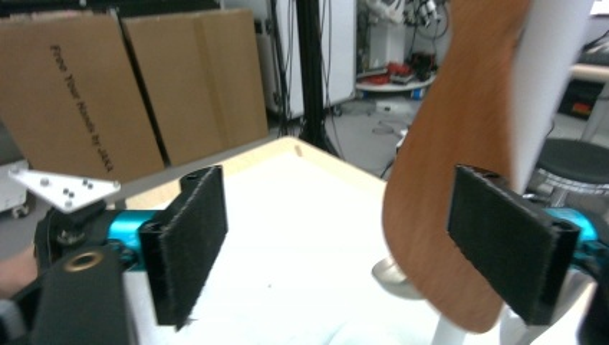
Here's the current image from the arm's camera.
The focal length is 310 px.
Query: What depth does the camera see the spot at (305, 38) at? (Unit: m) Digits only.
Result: 1.44
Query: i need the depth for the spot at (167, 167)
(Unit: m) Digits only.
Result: 2.10
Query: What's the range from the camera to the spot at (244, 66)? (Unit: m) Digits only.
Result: 2.11
